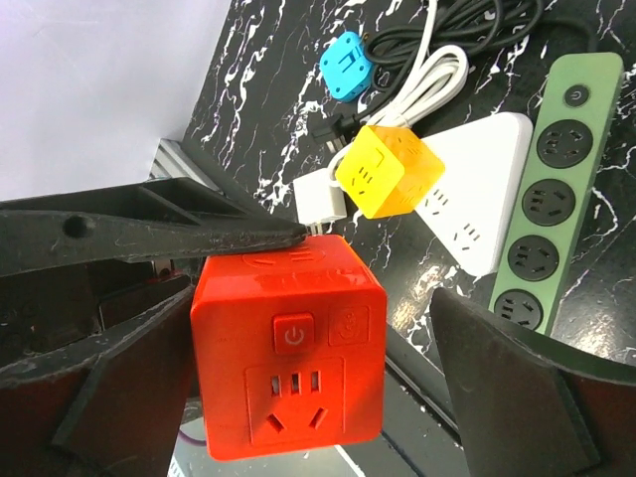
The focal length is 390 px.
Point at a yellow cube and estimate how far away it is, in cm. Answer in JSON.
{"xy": [390, 169], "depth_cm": 31.3}
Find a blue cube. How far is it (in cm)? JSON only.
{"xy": [345, 69], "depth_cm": 43.3}
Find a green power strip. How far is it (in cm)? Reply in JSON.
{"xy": [583, 81], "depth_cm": 28.2}
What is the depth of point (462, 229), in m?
0.336
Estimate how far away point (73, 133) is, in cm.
61.4
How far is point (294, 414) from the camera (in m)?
0.125
